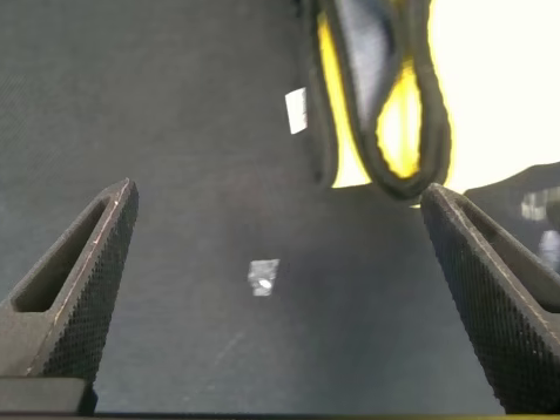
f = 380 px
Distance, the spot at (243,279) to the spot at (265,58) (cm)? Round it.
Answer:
approx 14 cm
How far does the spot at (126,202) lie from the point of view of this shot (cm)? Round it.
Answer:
About 11 cm.
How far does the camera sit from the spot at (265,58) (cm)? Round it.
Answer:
Maybe 23 cm.
